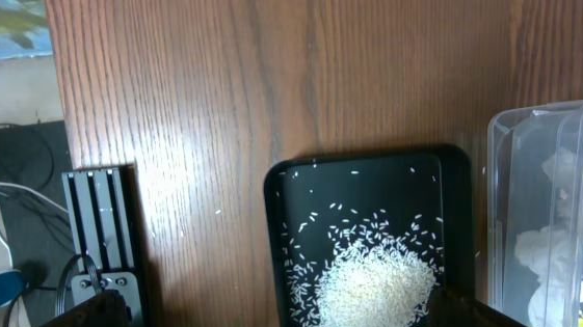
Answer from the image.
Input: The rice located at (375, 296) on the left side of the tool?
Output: No.
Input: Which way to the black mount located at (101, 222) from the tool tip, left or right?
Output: Left.
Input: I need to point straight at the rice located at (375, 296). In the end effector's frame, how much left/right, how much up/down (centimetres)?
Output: Right 10.8 cm and down 19.0 cm.
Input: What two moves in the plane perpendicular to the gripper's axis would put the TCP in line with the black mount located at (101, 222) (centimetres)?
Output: Left 17.6 cm and down 11.1 cm.
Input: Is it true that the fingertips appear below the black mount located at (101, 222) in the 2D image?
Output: Yes.
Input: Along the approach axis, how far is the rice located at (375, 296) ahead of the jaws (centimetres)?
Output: 20.1 cm.
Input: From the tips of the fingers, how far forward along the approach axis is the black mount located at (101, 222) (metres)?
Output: 0.220 m.
